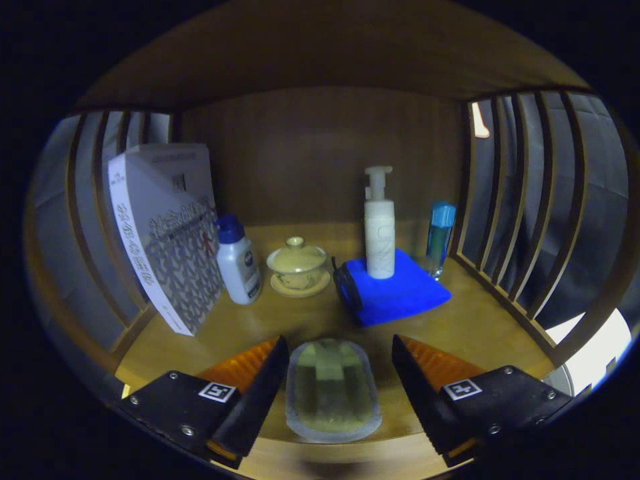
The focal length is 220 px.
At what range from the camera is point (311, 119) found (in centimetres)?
30.2

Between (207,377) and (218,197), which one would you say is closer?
(207,377)

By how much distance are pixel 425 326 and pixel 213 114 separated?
50.0 centimetres

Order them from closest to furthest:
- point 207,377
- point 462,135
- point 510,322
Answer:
point 207,377 < point 510,322 < point 462,135

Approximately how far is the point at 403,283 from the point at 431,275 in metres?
0.063

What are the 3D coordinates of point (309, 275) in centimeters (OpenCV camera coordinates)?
(-1.4, 5.2, 27.5)

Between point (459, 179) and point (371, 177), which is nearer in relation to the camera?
point (371, 177)

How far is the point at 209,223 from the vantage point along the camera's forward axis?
0.956ft

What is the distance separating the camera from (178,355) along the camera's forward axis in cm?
18.4

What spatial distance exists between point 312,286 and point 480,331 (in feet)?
0.772

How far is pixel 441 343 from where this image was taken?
0.628 ft

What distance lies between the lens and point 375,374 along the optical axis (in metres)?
0.168

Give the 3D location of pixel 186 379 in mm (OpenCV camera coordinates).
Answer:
(-66, 74, 67)

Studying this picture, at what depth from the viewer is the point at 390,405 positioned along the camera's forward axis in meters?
0.130

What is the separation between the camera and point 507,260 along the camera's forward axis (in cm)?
23.0

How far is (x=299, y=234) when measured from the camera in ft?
1.259

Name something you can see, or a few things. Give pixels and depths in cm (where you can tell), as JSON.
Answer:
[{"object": "folded blue cloth", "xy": [395, 293], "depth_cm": 26.4}, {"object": "clear lidded container", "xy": [332, 392]}, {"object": "saucer", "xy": [300, 293], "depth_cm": 28.6}, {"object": "blue-capped clear bottle", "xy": [439, 239]}, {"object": "wooden shelf", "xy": [478, 327], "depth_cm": 19.9}, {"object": "white pump bottle", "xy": [380, 227], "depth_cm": 28.5}]

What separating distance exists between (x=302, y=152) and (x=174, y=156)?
0.653 feet
